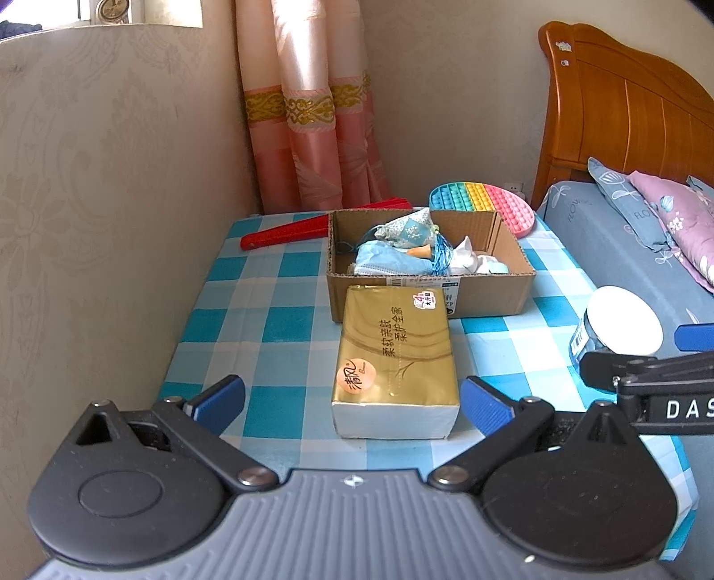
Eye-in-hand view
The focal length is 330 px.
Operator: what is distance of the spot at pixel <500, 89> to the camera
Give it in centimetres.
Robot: 92.7cm
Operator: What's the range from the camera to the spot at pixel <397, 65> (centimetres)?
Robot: 90.0cm
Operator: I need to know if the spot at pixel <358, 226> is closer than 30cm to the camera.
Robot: no
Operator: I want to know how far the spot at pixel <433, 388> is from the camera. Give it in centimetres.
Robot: 23.6cm
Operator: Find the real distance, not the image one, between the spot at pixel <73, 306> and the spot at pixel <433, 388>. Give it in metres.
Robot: 0.287m
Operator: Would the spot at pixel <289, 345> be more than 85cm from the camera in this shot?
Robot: no
